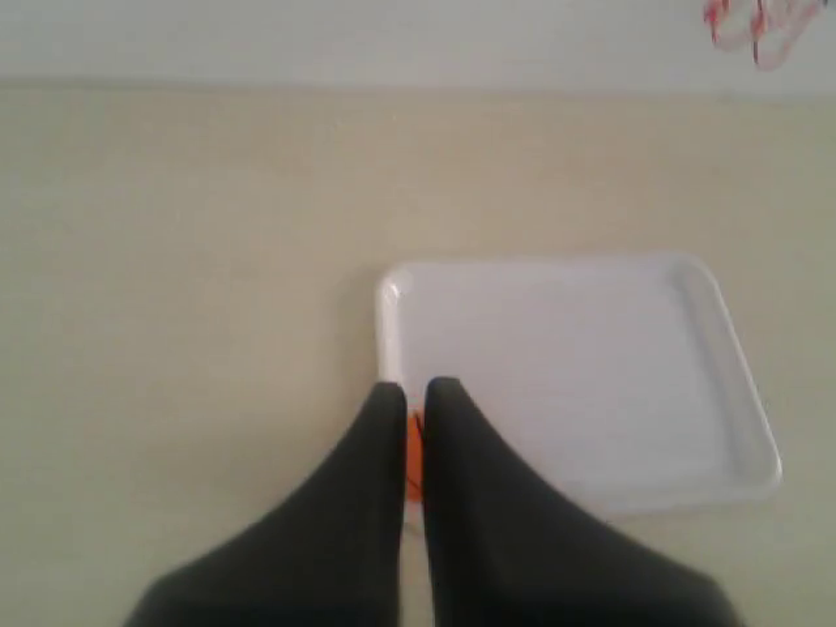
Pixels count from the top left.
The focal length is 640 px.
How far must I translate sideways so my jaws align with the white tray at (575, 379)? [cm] right: 11.4
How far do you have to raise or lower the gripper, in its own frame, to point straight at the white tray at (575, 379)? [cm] down: 15.7
